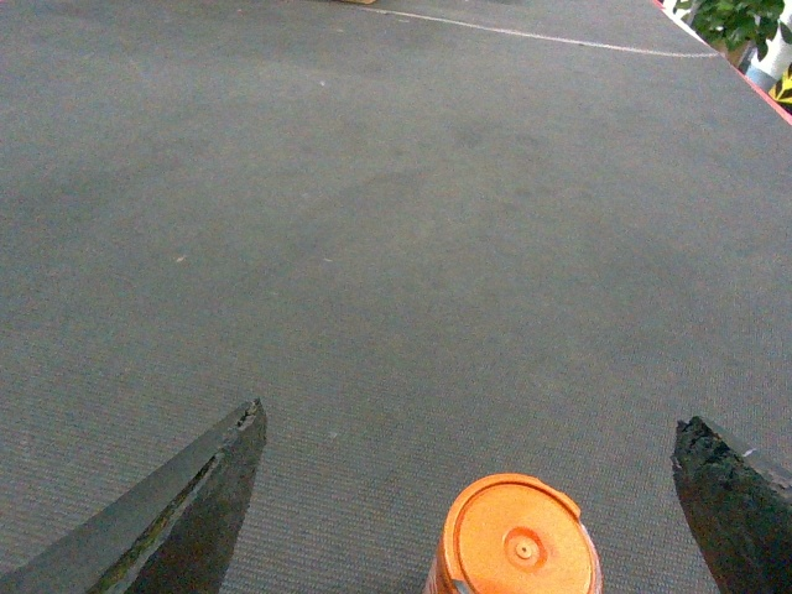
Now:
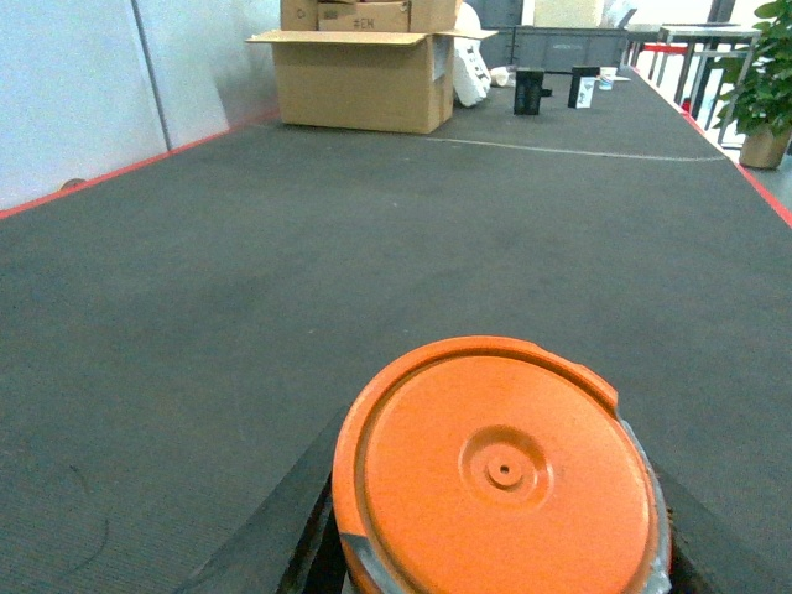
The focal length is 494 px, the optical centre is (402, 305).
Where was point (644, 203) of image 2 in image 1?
[633, 101]
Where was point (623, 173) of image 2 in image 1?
[604, 65]
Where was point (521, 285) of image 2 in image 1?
[492, 196]
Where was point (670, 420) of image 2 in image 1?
[717, 403]
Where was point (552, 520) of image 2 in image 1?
moved
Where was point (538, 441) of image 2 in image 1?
moved
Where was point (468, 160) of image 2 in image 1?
[418, 36]
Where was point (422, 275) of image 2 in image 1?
[356, 178]
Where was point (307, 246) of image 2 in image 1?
[192, 132]
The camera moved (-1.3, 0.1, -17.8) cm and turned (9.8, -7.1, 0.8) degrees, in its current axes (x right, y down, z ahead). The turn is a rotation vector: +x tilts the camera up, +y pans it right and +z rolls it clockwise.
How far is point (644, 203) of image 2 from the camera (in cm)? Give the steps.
Match in image 1: (633, 101)
Lens distortion: small
With the camera's turn undone = (633, 101) rotated by (-9.8, 7.1, -0.8) degrees = (694, 181)
Shift in x = 694 − 644 = 50 px
Pixels from centre = 694 − 402 = 292 px
Depth = (focal length × move right − pixels from centre × move ahead) / shift = (494 × (-1.3) − 292 × (-17.8)) / 50 = (-642.2 − (-5197.6)) / 50 = 4555.4 / 50 = 91.1 cm
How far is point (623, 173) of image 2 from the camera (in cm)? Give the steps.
Match in image 1: (604, 65)
Lens distortion: small
With the camera's turn undone = (604, 65) rotated by (-9.8, 7.1, -0.8) degrees = (660, 149)
Shift in x = 660 − 623 = 37 px
Pixels from centre = 660 − 402 = 258 px
Depth = (focal length × move right − pixels from centre × move ahead) / shift = (494 × (-1.3) − 258 × (-17.8)) / 37 = (-642.2 − (-4592.4)) / 37 = 3950.2 / 37 = 106.8 cm
